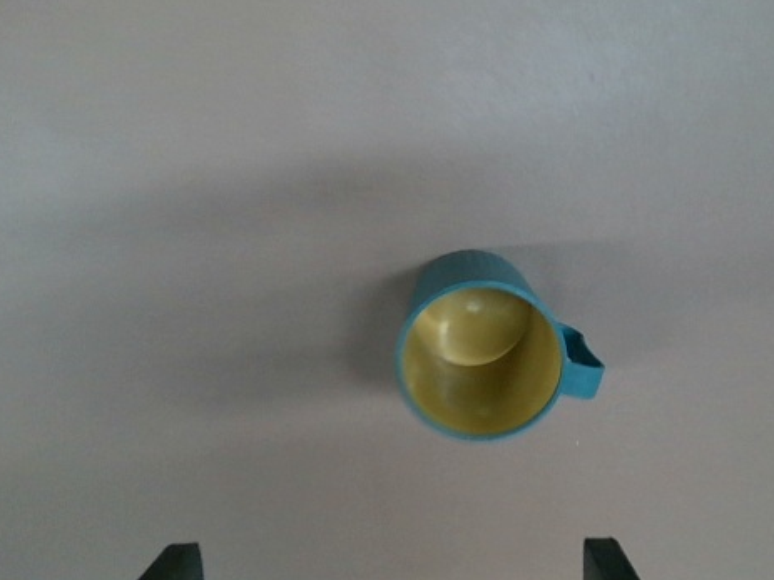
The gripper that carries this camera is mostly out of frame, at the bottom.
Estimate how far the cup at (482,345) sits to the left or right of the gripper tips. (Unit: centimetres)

Right 4.1 centimetres.

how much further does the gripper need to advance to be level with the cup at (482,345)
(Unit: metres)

About 0.236 metres.

